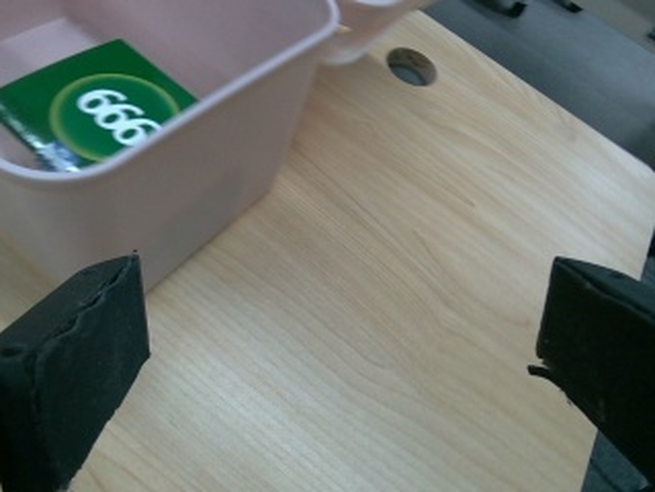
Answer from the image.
Could you estimate how far the spot at pixel (291, 162) is from the camera (cm)?
approximately 31.1 centimetres
What's the range from the camera to the spot at pixel (320, 25) (cm)?
approximately 21.3 centimetres
Of the spot at pixel (531, 322) and the spot at pixel (164, 347), which has the smaller depth?
the spot at pixel (164, 347)
dist the spot at pixel (383, 228) to the spot at pixel (164, 347) (cm)?
approximately 16.0 centimetres
